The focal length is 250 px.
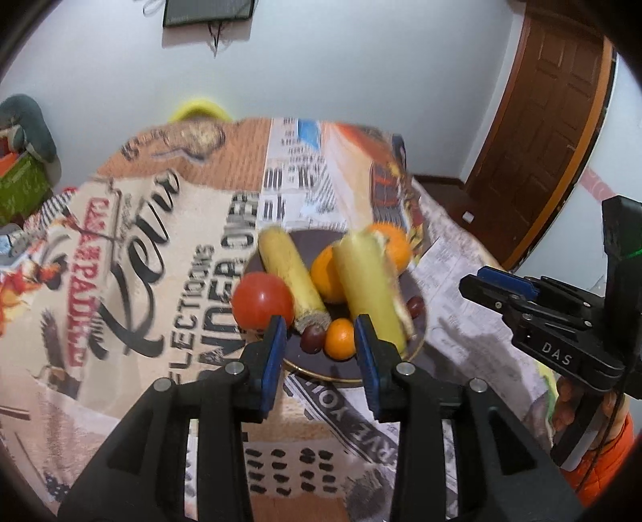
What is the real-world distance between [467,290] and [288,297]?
13.4cm

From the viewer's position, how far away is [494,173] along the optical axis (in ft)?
5.170

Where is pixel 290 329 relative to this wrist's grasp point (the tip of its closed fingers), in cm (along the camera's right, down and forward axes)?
(-2.7, 2.6, 7.6)

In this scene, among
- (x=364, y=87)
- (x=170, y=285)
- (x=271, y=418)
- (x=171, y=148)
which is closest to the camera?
(x=271, y=418)

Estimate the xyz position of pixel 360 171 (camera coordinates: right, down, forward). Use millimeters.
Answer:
(69, -156, 418)

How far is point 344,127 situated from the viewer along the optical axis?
0.520m

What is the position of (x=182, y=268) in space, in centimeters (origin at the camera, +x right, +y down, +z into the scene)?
(-15.4, 1.1, 24.2)

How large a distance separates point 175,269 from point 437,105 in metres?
1.795

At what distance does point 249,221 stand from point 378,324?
21.9cm

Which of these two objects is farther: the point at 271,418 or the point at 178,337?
the point at 178,337

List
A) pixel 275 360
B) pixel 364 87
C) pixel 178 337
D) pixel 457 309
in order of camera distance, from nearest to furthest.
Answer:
pixel 275 360 < pixel 178 337 < pixel 457 309 < pixel 364 87

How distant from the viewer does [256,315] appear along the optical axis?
165 mm

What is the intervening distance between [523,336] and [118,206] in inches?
17.90

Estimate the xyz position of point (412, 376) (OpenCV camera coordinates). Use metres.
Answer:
(0.030, 0.039, 0.072)

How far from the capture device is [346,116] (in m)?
1.236

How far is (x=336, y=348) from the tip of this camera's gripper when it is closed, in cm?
6.7

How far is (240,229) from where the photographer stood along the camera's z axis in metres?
0.301

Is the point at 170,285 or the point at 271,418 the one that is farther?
the point at 170,285

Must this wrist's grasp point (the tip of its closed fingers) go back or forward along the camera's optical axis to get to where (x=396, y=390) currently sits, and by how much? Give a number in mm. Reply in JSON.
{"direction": "back", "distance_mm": 61}

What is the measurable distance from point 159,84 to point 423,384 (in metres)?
1.328

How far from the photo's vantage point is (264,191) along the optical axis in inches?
14.62

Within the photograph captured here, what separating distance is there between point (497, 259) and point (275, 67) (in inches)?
68.38

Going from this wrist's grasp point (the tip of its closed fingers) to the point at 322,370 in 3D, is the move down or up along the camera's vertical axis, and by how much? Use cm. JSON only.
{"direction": "down", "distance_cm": 5.2}

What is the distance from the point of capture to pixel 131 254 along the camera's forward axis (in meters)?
0.212

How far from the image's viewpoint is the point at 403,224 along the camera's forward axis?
37.2cm

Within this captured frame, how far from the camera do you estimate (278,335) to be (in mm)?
100

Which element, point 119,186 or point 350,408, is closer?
point 350,408
